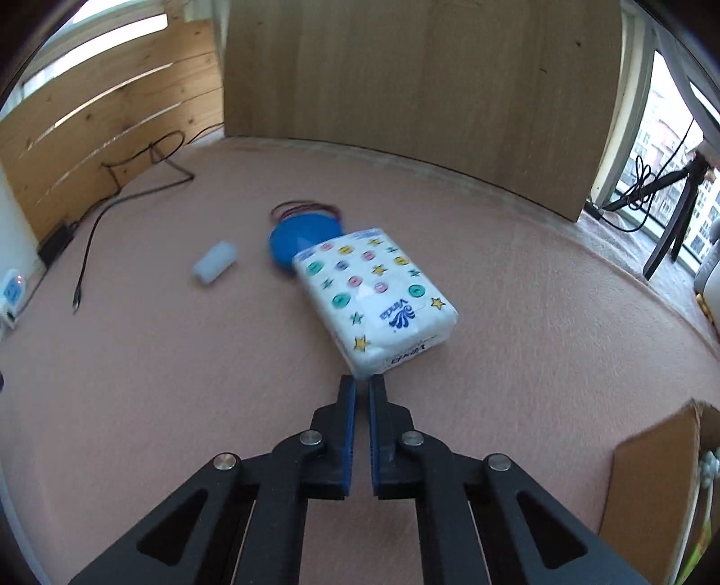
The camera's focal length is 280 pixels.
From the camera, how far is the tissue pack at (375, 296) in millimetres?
Looks like 124 mm.

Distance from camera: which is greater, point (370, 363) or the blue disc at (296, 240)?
My answer is the blue disc at (296, 240).

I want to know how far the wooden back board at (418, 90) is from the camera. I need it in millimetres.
Roughly 225 mm.

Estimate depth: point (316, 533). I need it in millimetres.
Looks like 87 mm.

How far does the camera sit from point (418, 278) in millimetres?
The camera is 130 mm from point (418, 278).

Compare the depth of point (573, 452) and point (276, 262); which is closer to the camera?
Going with point (573, 452).

